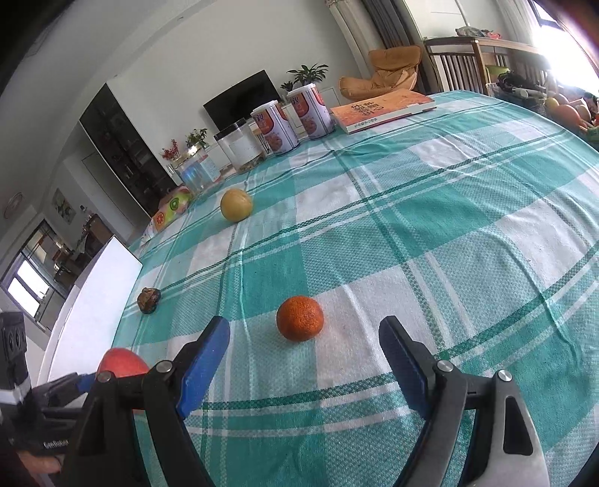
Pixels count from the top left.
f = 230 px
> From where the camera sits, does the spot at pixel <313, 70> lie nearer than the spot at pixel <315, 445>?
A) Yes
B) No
B
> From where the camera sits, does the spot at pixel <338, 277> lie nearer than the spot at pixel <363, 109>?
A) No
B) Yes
B
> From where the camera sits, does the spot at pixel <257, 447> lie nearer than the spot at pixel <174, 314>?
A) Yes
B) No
A
